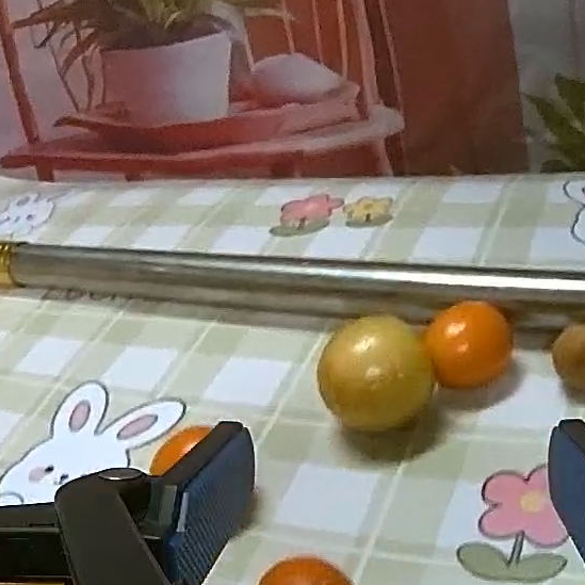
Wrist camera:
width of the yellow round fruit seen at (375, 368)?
0.045 m
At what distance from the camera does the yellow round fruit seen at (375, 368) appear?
0.301 m
